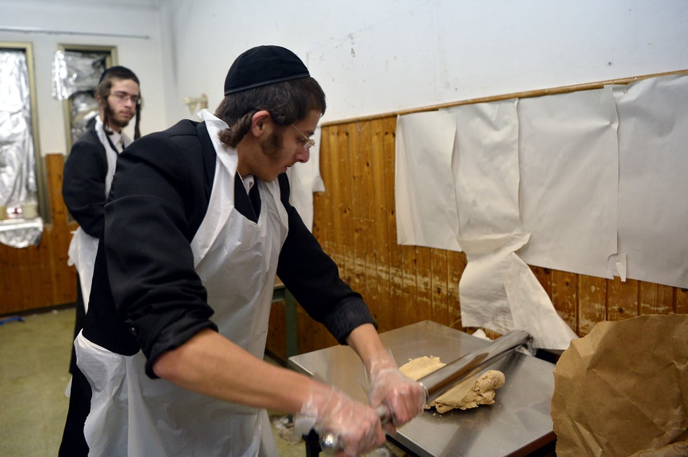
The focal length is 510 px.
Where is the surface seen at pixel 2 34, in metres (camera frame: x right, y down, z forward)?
(-2.99, -1.70, 4.45)

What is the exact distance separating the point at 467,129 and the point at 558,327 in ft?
2.59

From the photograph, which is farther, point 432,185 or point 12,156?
point 12,156

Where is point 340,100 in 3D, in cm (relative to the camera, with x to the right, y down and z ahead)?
(-2, -69, 274)

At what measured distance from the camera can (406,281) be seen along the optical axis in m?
2.35

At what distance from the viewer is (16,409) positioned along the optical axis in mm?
2902

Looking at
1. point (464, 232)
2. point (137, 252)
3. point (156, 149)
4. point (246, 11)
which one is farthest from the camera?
point (246, 11)

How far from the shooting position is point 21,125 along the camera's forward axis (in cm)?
454

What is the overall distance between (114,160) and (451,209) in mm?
1767

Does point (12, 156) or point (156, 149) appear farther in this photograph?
point (12, 156)

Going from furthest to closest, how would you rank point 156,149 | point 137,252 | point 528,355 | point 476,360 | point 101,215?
point 101,215
point 528,355
point 476,360
point 156,149
point 137,252

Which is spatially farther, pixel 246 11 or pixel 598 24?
pixel 246 11

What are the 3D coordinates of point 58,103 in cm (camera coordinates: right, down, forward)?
(-262, -115, 468)

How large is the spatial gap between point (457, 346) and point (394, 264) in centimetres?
67

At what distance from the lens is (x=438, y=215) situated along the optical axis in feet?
7.02

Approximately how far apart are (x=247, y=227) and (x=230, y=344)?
305 mm

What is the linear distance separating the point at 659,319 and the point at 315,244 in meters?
0.80

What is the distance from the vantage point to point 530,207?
70.1 inches

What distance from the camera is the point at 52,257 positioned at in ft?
15.4

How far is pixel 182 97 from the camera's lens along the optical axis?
186 inches

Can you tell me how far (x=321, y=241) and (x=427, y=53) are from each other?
1.26 metres

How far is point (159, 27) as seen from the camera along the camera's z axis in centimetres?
512

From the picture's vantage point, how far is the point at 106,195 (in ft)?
8.80
